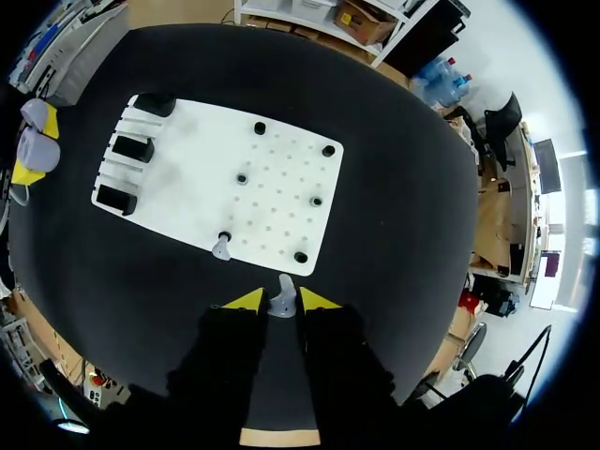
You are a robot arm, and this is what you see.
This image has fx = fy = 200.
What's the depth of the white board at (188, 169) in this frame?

Around 7.4 inches.

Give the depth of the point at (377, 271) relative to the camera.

Looks like 9.0 inches.

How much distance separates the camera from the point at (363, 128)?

Looks like 9.1 inches.

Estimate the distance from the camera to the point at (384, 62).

Depth: 44.8 inches.

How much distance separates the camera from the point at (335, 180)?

About 8.5 inches.

